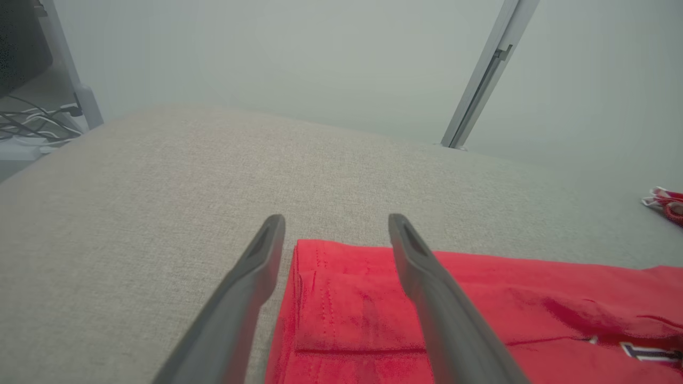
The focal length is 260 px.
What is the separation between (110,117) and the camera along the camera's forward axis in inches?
26.87

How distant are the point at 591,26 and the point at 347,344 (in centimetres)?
79.3

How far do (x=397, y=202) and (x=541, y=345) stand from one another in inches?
5.69

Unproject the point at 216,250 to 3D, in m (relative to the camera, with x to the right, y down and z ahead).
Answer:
(-0.085, 0.045, 0.179)

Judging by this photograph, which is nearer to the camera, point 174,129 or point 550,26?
point 174,129

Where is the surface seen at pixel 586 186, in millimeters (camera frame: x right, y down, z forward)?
(356, 2, 371)

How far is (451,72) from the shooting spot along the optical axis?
601mm

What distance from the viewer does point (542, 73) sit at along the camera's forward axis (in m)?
0.601

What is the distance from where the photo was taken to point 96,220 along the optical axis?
18.4 cm

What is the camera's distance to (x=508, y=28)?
0.549 m

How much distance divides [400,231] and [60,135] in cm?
131.5

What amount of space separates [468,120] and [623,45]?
360 millimetres

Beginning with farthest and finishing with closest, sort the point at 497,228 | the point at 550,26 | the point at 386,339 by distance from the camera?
1. the point at 550,26
2. the point at 497,228
3. the point at 386,339

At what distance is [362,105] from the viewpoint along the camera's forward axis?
2.144 feet

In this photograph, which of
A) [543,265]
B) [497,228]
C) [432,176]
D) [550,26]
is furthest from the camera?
[550,26]

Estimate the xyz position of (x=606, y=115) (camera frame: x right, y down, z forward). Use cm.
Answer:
(69.3, -18.4, 65.7)

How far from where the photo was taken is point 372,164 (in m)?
0.312

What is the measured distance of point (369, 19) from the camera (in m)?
0.537

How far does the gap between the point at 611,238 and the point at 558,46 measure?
0.508m

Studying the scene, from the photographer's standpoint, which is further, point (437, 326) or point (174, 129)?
point (174, 129)

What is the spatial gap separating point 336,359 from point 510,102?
2.402 ft

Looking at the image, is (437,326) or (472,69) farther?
(472,69)

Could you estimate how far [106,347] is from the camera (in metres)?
0.125
